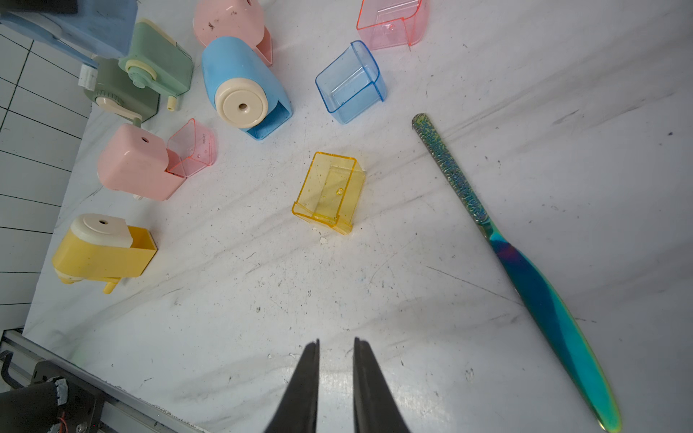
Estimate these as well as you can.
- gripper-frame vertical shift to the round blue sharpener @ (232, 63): Up 0.105 m.
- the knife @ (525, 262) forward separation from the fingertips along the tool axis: 0.073 m.
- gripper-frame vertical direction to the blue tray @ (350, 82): Up.
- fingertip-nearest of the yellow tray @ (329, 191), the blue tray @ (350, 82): The yellow tray.
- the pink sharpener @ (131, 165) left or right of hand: Left.
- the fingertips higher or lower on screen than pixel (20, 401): Higher.
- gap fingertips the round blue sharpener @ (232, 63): 0.241 m.
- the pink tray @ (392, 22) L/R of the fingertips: Right.
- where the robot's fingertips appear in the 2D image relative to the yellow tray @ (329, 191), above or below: Below.
